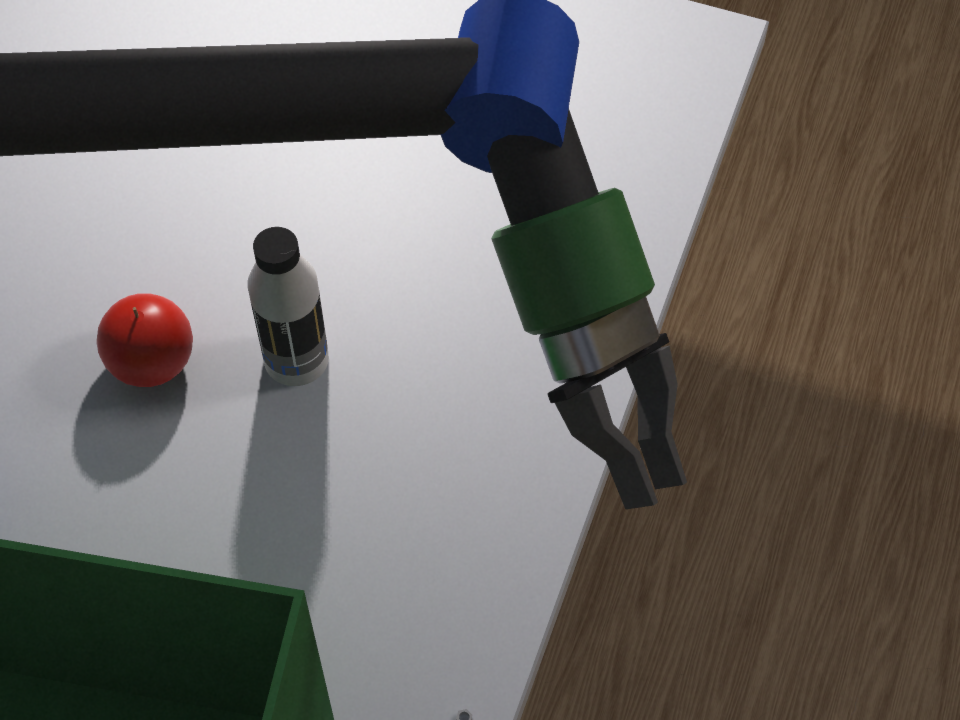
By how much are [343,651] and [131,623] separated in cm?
18.0

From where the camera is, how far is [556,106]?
2.617 feet

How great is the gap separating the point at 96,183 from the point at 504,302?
0.343m

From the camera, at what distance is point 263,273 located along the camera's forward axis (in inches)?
41.35

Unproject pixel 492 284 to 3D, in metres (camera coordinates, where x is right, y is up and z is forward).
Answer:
(0.010, 0.058, 1.198)

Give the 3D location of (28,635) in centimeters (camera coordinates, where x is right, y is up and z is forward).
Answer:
(-27.7, -16.9, 96.1)

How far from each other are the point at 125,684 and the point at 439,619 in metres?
0.209

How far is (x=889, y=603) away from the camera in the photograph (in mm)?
1773

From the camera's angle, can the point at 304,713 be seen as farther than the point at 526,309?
Yes

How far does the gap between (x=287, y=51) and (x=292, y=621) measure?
29.4cm

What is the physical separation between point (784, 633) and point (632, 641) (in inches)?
6.73

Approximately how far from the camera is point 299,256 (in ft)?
3.445

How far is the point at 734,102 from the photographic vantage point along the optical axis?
4.246 feet

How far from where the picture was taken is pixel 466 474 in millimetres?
1113

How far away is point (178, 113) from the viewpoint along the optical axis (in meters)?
0.765

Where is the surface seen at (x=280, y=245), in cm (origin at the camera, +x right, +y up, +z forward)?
(-13.2, 7.6, 104.0)

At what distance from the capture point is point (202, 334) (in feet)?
3.852

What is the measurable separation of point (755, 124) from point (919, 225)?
26.2 centimetres

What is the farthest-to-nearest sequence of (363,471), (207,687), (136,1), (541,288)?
(136,1), (363,471), (207,687), (541,288)

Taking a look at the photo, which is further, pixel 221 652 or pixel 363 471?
pixel 363 471

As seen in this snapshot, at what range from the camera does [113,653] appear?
96.1cm

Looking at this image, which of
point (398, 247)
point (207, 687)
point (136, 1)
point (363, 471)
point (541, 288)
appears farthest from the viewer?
point (136, 1)
